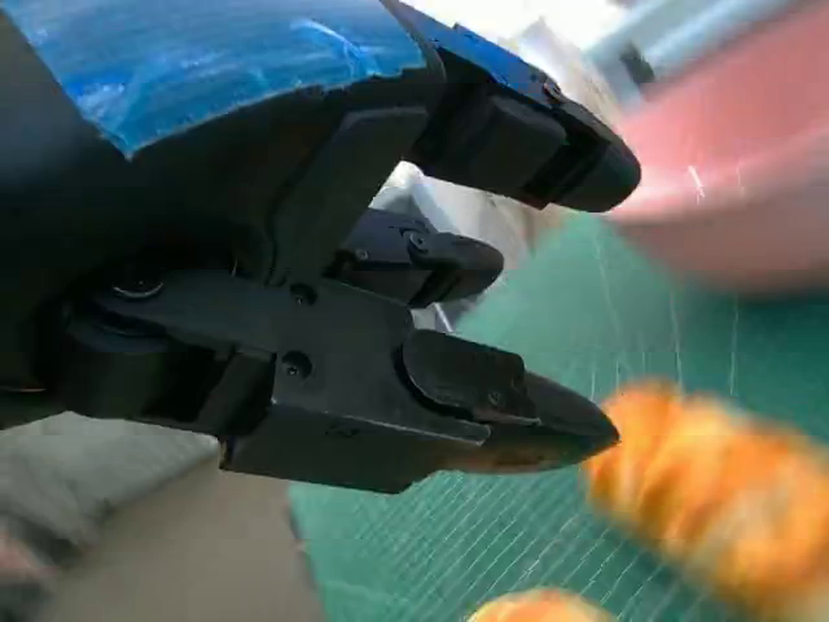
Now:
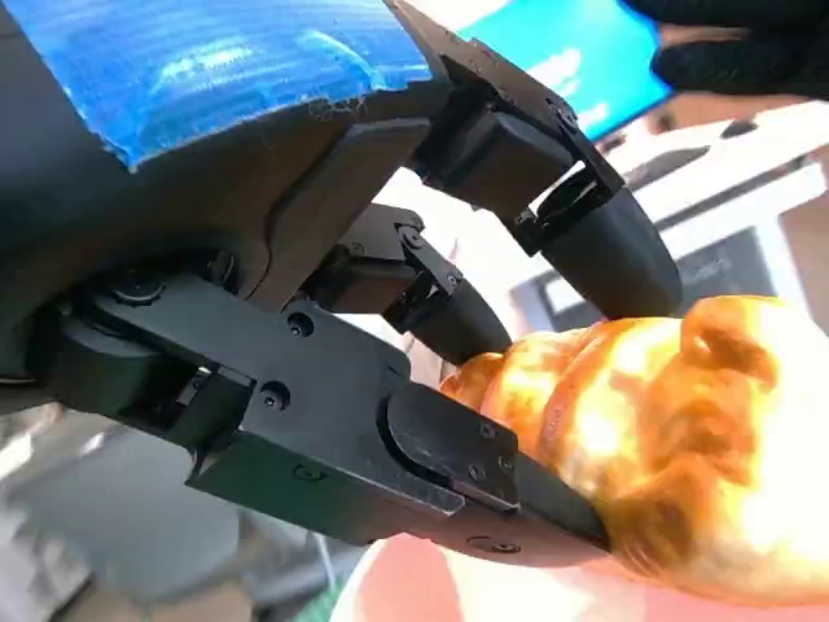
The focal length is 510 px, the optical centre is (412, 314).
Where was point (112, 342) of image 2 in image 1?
on the gripper
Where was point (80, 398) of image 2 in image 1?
on the gripper
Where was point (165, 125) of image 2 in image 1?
moved
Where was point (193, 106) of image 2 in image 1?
moved
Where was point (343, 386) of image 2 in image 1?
moved
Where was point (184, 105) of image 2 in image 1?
moved
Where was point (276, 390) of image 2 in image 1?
on the gripper
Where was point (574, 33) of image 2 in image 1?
out of view
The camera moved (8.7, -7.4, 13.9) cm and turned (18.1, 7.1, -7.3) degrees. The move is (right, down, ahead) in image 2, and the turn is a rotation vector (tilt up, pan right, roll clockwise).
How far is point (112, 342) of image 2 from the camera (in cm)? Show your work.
Match in image 1: it moves with the camera, so can't triangulate
Depth: about 5.9 cm
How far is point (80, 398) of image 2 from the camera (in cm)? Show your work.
Match in image 1: it moves with the camera, so can't triangulate
Depth: about 6.3 cm
